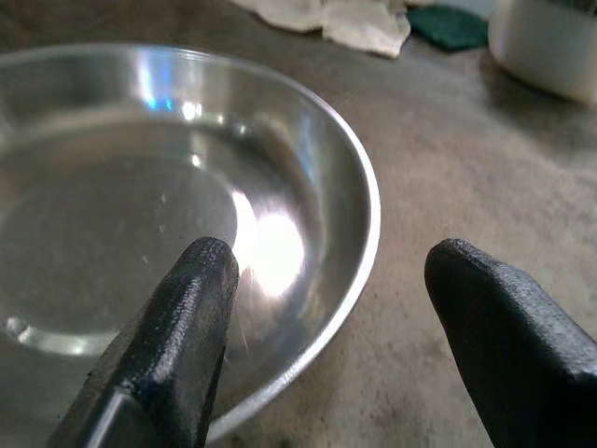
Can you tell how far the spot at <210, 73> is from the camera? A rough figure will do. 17 cm
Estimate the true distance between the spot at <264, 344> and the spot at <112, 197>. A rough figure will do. 9 cm
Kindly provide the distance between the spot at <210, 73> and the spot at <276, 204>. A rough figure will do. 7 cm
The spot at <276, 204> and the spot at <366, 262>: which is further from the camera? the spot at <276, 204>
